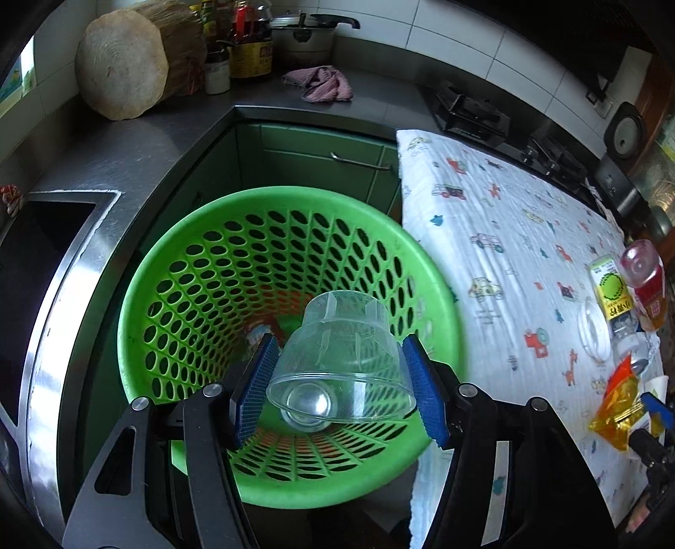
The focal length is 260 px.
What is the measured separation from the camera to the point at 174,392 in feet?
0.567

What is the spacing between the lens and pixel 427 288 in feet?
0.707

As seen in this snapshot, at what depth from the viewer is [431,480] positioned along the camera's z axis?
17.3cm

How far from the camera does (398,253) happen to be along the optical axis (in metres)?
0.240

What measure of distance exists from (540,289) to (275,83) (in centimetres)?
69.0

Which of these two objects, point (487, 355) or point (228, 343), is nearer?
point (487, 355)

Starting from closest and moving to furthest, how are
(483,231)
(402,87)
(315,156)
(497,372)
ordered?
1. (497,372)
2. (483,231)
3. (315,156)
4. (402,87)

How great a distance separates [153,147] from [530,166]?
875mm

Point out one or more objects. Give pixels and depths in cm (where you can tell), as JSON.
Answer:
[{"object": "clear plastic cup", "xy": [344, 338]}, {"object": "can", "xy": [306, 401]}, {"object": "steel sink", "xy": [42, 262]}, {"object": "green perforated basket", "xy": [211, 237], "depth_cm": 23.4}]

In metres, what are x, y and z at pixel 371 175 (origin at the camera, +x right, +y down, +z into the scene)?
(0.070, -0.215, 0.545)

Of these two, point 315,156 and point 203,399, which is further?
point 315,156

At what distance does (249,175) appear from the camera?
0.566m

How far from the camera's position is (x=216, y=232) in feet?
0.772

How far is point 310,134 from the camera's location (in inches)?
18.72

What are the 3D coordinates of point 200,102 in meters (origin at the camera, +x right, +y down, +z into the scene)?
(-0.304, -0.369, 0.417)

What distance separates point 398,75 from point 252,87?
21.56 inches

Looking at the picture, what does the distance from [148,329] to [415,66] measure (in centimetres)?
102.5

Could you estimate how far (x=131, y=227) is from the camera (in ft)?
0.748
